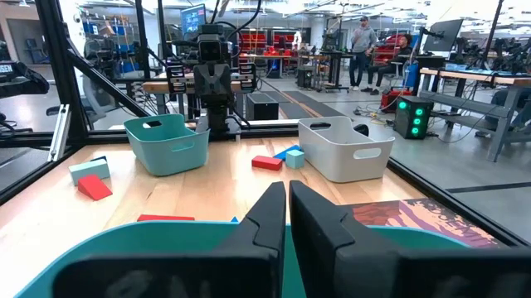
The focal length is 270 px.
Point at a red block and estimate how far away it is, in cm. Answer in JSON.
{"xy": [262, 161], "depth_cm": 57.3}
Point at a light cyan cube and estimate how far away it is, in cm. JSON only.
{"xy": [294, 156], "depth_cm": 56.4}
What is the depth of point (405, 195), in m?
0.465
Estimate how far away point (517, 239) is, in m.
0.333
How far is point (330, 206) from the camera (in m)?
0.081
